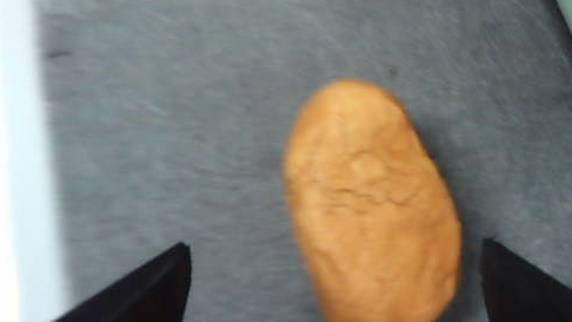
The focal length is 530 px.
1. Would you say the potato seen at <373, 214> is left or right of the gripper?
I'd say right.
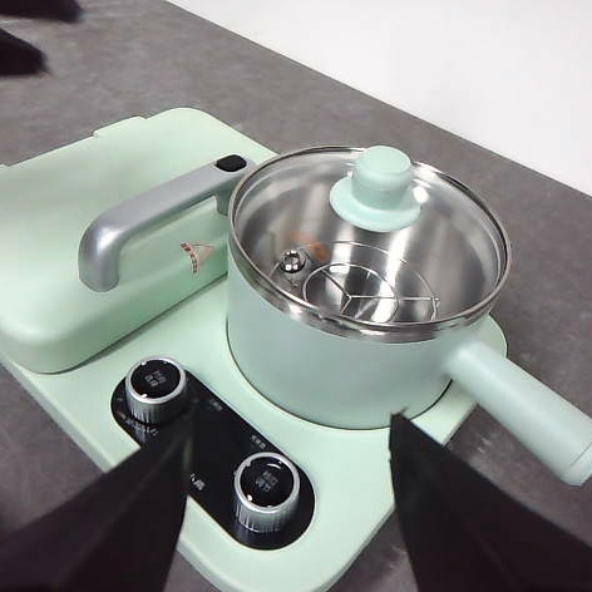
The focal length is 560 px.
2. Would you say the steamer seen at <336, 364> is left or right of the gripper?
I'd say right.
